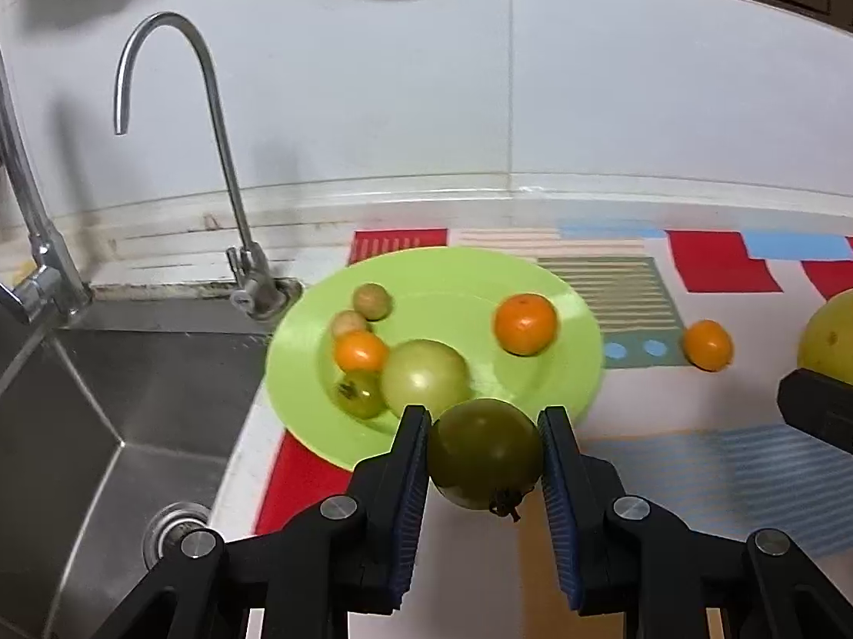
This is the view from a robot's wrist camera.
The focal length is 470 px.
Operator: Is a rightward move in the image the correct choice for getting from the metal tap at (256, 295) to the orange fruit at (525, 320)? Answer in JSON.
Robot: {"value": "yes"}
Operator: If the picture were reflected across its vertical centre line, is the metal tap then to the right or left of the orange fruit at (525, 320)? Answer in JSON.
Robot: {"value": "right"}
